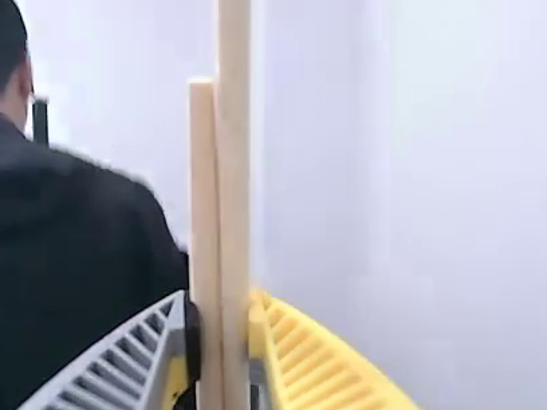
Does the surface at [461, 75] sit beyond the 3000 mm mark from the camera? no
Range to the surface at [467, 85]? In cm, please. around 109.5 cm
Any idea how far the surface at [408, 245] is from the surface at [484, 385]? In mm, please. around 295 mm
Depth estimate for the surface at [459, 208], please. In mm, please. around 1109 mm
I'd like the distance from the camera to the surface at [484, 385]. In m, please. around 1.062 m
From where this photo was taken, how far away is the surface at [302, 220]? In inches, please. around 59.8 in
